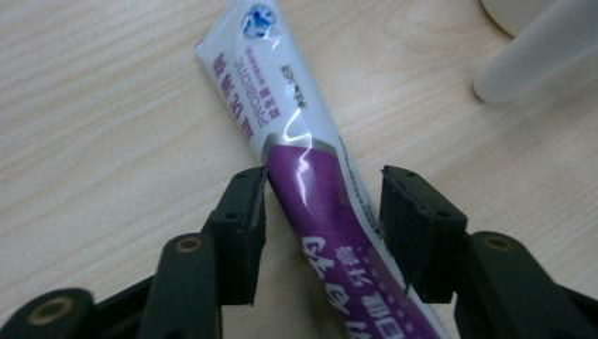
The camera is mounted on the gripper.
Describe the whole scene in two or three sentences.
A white and purple toothpaste tube lies on a light wood-grain surface, between the two black fingers of a gripper. Part of a smooth, pale object can be seen in the upper right corner.
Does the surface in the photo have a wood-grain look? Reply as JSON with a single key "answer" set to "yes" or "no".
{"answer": "yes"}
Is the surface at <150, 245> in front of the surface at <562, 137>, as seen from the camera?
yes
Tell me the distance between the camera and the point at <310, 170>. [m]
0.087
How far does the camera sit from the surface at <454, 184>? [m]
0.132
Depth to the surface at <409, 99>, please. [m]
0.140
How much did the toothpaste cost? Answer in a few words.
Can't tell from the photo.
